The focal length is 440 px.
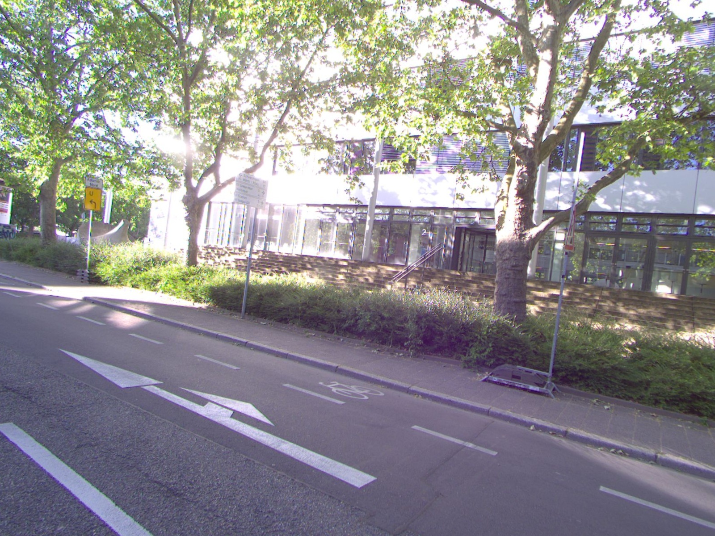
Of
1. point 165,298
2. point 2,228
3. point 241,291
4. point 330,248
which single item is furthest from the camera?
point 330,248

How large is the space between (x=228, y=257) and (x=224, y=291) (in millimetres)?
11877

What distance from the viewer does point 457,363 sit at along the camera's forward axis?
825cm

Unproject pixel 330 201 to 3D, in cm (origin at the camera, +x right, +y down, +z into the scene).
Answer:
(-160, -387, 2683)

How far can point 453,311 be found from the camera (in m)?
8.85

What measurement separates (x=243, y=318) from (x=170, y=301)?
3076 millimetres

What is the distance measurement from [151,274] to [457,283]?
10.6 m

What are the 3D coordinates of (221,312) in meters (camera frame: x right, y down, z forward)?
(-3.69, 1.17, 12.12)

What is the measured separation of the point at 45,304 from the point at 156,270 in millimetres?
4221

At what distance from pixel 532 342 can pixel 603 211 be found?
13.5 meters

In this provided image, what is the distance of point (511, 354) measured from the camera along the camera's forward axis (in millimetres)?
7847

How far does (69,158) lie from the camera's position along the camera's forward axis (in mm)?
20543

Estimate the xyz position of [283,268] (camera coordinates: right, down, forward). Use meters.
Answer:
(-3.42, 0.05, 20.81)

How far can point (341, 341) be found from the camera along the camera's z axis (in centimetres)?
978

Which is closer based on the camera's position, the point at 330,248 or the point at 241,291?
the point at 241,291

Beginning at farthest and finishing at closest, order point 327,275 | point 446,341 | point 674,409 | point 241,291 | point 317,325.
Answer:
point 327,275 > point 241,291 > point 317,325 > point 446,341 > point 674,409

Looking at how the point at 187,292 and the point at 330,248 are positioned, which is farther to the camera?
the point at 330,248

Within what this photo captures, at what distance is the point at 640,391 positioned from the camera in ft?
22.4

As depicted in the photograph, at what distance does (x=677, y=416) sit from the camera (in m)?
6.31

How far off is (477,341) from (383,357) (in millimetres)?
1831

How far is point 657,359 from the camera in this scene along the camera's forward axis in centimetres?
723

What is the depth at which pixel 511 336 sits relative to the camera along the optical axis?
7.91 metres
